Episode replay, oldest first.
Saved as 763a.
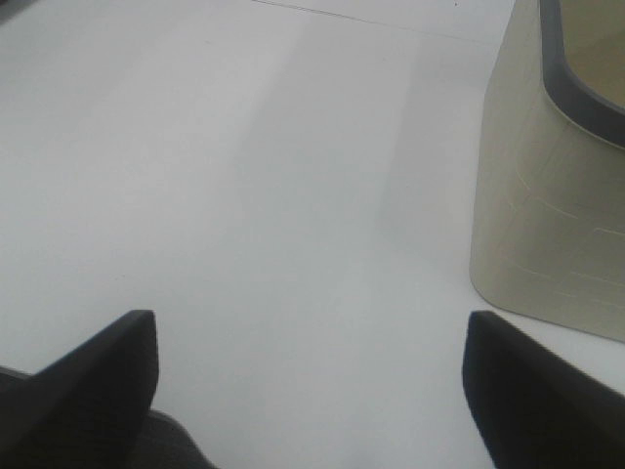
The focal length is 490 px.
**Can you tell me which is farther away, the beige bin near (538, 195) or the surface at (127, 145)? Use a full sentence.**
As for the beige bin near (538, 195) and the surface at (127, 145), the farther away is the surface at (127, 145).

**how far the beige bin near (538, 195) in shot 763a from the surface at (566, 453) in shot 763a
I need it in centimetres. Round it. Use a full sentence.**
Going straight from the beige bin near (538, 195) in shot 763a to the surface at (566, 453) in shot 763a covers 26 centimeters.

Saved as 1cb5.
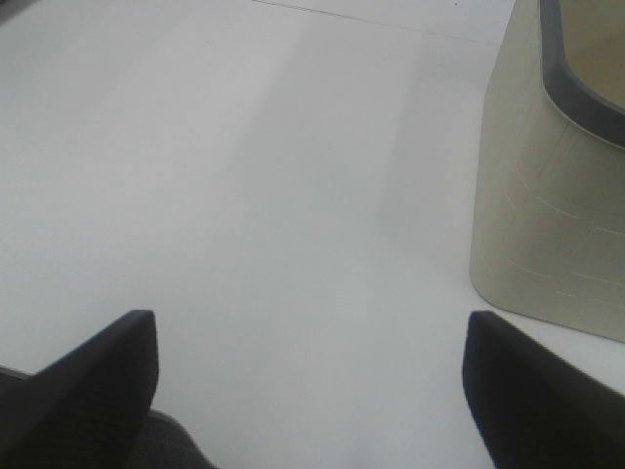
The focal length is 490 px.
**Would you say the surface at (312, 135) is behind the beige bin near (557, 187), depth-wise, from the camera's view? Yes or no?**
Yes

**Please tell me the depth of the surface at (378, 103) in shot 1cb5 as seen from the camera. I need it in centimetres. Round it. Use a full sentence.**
Along the camera's viewing axis, the surface at (378, 103) in shot 1cb5 is 57 centimeters out.

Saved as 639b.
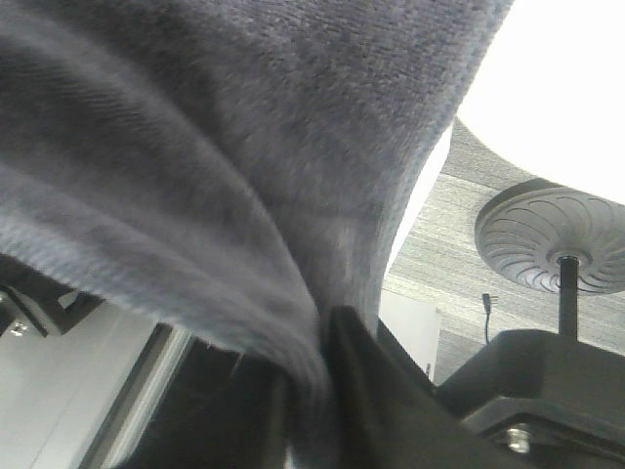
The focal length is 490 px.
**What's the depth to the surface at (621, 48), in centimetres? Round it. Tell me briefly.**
The surface at (621, 48) is at a depth of 11 centimeters.

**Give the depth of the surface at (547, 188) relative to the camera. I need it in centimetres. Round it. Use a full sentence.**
The estimated depth of the surface at (547, 188) from the camera is 112 centimeters.

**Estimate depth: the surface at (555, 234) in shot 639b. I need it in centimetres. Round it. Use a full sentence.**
The camera's distance to the surface at (555, 234) in shot 639b comes out to 123 centimeters.

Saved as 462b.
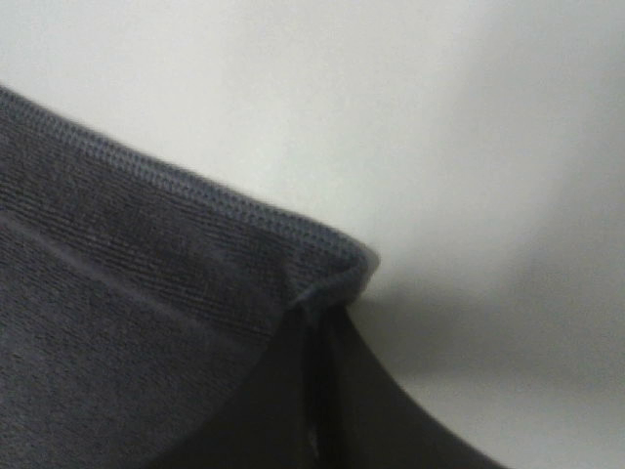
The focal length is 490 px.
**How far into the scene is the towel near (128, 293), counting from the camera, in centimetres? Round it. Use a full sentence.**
Seen from the camera, the towel near (128, 293) lies at a depth of 14 centimeters.

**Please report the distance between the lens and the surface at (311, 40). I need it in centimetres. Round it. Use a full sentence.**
The surface at (311, 40) lies at roughly 12 centimeters from the camera.

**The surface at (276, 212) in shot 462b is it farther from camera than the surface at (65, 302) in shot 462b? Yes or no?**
No

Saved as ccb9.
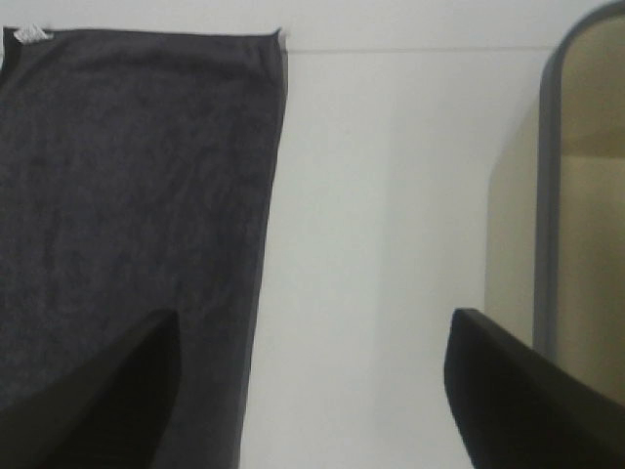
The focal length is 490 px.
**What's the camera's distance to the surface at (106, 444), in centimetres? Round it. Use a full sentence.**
The distance from the camera to the surface at (106, 444) is 8 centimeters.

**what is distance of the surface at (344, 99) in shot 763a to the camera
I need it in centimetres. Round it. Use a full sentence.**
Judging by eye, the surface at (344, 99) in shot 763a is 57 centimeters from the camera.

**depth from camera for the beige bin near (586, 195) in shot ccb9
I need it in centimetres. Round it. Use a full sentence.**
The beige bin near (586, 195) in shot ccb9 has a depth from the camera of 43 centimeters.

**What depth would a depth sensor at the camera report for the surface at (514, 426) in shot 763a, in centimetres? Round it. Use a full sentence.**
Along the camera's viewing axis, the surface at (514, 426) in shot 763a is 10 centimeters out.

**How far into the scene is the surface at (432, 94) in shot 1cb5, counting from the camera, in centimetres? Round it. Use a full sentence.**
The surface at (432, 94) in shot 1cb5 sits 59 centimeters from the camera.

